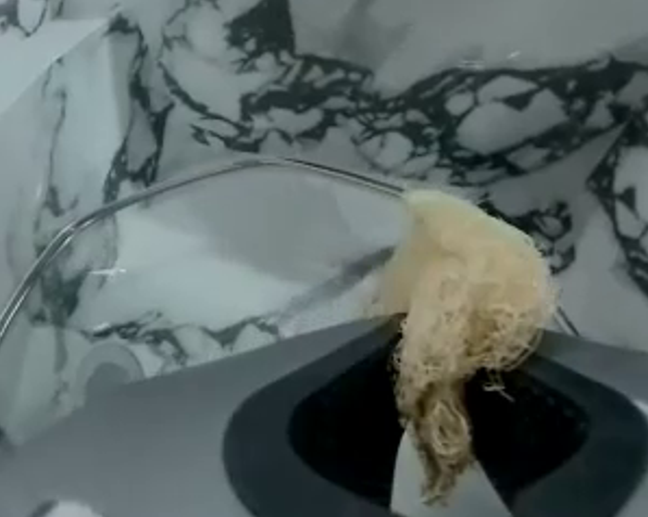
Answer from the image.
How far is the surface at (353,24) from the surface at (392,352) in centimeters? Just the number.
Answer: 14.7
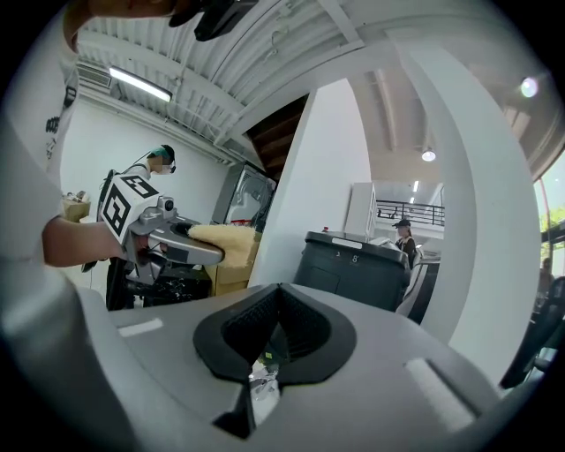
How far is the surface at (312,214) from the surface at (230,153) in centimeters? Just the number.
Answer: 253.5
